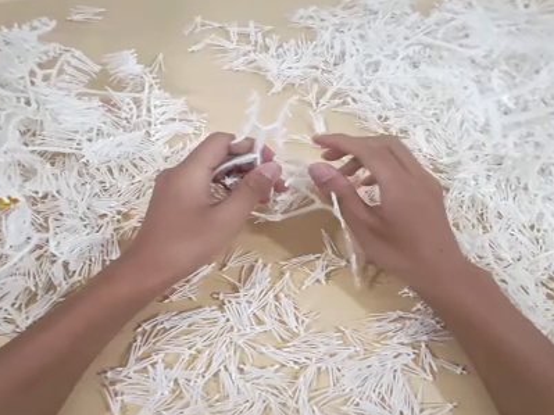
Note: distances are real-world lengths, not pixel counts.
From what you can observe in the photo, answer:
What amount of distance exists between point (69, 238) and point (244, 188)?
5.55 inches

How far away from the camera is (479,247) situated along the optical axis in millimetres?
348

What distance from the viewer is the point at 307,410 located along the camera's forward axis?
0.925 feet

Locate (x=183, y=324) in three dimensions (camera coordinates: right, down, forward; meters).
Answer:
(-0.066, 0.109, 0.300)

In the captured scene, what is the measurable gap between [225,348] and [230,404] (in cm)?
4.7

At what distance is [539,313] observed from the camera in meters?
0.33

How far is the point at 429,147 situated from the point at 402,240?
0.15 m

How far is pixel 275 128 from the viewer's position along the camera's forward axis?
0.27 meters

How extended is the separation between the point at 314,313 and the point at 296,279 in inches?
1.38

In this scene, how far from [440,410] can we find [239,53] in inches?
16.60

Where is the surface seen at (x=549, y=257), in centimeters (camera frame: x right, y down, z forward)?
(21.3, 5.2, 35.2)

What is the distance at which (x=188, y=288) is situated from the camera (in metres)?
0.32

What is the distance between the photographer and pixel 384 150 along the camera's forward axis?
279 mm

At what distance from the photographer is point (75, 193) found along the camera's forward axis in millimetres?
331

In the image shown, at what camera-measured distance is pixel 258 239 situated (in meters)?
0.34

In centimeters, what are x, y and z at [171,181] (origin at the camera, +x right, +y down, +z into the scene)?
(-6.2, -2.0, 25.5)

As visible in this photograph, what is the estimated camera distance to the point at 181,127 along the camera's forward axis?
1.237 feet

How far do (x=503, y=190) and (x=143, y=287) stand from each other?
30.1cm
